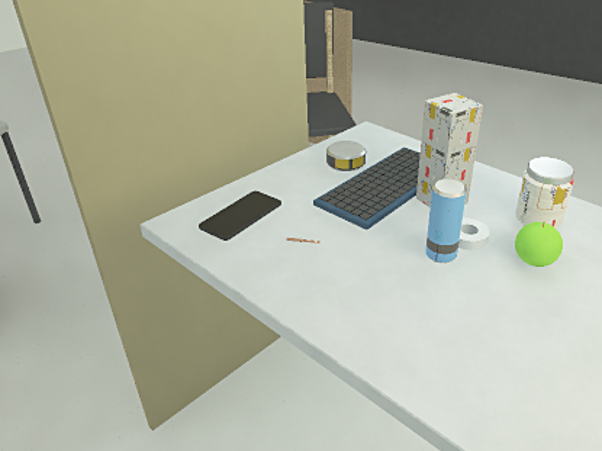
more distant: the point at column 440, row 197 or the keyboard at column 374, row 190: the keyboard at column 374, row 190
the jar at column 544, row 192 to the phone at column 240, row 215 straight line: 540 mm
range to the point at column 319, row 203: 1018 mm
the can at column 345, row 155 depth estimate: 1126 mm
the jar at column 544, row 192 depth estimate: 887 mm
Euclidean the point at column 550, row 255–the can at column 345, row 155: 472 mm
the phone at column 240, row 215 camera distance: 1003 mm
